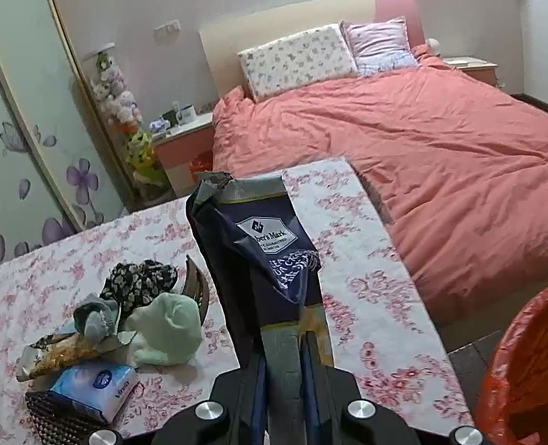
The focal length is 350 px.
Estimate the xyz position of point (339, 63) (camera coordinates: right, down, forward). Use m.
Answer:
(0.380, -0.967, 1.922)

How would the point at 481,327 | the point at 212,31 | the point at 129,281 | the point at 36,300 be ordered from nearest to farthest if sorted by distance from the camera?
the point at 129,281
the point at 36,300
the point at 481,327
the point at 212,31

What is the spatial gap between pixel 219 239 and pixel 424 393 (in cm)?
17.3

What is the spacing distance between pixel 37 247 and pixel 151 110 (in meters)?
1.27

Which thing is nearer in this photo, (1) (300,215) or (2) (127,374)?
(2) (127,374)

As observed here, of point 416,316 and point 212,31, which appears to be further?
point 212,31

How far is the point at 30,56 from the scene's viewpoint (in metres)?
1.43

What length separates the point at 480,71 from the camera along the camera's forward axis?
1.90 meters

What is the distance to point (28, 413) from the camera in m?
0.24

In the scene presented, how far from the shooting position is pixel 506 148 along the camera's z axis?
2.962 ft

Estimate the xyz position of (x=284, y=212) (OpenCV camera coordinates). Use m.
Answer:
(0.003, -0.003, 0.114)

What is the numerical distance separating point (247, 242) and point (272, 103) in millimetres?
1841

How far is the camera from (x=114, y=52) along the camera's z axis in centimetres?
196.8

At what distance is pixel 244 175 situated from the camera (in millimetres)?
1186

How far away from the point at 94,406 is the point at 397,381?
0.22 meters

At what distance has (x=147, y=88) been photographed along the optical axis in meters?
2.14

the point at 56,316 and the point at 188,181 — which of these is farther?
the point at 188,181

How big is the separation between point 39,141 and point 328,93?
1.53 metres

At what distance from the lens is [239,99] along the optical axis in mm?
1964

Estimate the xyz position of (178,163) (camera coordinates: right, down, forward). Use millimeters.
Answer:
(-593, -371, 2094)

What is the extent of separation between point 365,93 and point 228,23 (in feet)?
3.33

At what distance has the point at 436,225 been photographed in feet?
2.21

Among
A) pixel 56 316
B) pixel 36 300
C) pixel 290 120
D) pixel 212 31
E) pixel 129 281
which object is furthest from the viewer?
pixel 212 31
